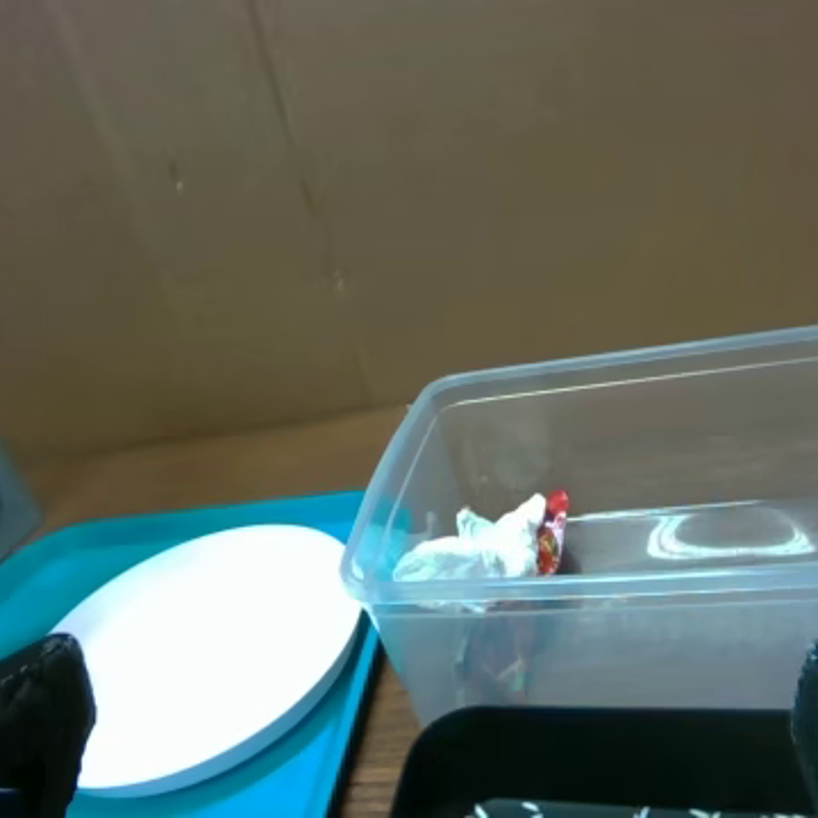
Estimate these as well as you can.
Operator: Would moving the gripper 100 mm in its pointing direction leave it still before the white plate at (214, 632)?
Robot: Yes.
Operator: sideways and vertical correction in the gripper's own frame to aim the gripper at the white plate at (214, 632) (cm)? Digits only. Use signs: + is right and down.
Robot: [-12.7, 21.5]
